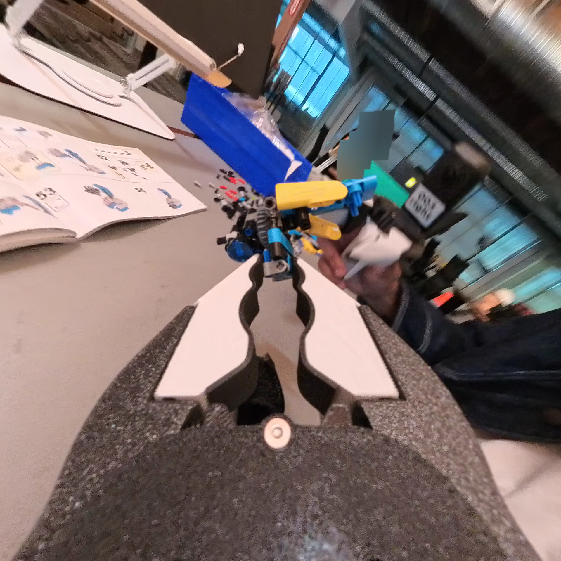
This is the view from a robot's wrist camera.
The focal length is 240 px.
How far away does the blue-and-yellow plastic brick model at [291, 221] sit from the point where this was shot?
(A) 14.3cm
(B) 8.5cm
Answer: (A)
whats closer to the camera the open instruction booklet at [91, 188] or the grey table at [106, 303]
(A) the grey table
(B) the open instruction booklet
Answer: (A)
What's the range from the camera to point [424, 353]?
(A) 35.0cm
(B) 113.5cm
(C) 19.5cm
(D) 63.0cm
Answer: (A)
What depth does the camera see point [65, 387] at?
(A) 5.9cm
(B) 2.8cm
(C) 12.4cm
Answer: (C)
